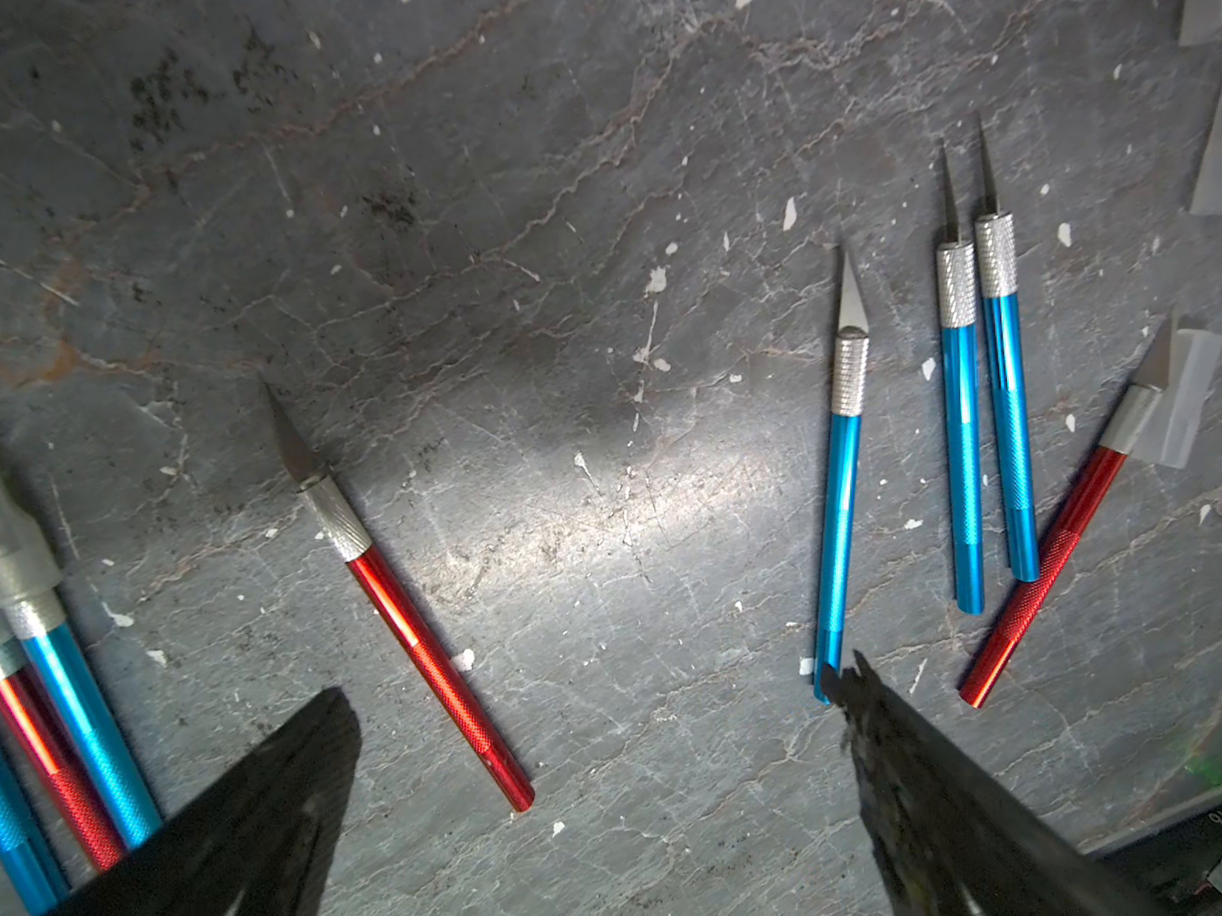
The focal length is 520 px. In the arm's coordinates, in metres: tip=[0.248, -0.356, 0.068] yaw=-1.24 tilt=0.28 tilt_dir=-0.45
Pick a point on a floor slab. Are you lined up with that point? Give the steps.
Floor slab: at (635, 499)
Going straight down, the gripper lands at: (566, 568)
Offset right in the image ≈ 0.020 m
Offset up in the image ≈ 0.018 m
Image right, in the arm's axes = (cos(yaw), sin(yaw)) = (cos(-1.24), sin(-1.24)) = (0.325, -0.946)
Image up, in the arm's axes = (-sin(yaw), cos(yaw)) = (0.946, 0.325)
Move = offset right × image right + offset up × image up = 0.020 × (0.325, -0.946) + 0.018 × (0.946, 0.325) = (0.024, -0.013) m
Target = tip + move = (0.248, -0.356) + (0.024, -0.013) = (0.272, -0.369) m
Length of the move = √(0.024² + (-0.013)²) = 0.027 m
Lined up (within 0.02 m)? 0.027 ≥ 0.02, so no
